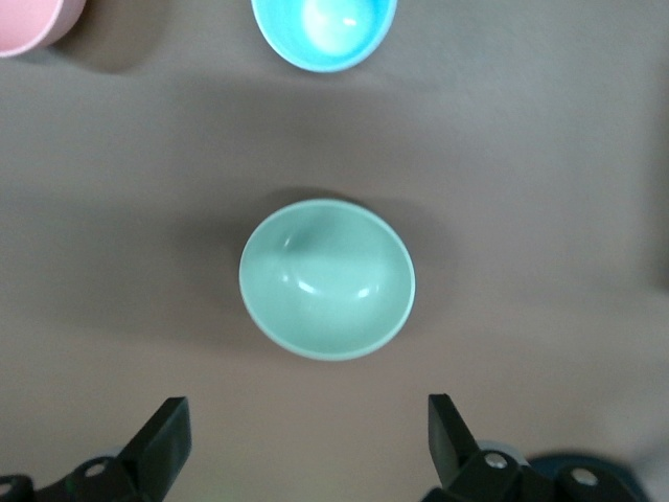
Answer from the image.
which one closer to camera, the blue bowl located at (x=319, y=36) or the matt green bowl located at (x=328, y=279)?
the blue bowl
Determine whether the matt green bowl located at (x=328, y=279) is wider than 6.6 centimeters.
yes
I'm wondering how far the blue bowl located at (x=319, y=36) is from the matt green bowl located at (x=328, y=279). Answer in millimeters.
189 millimeters
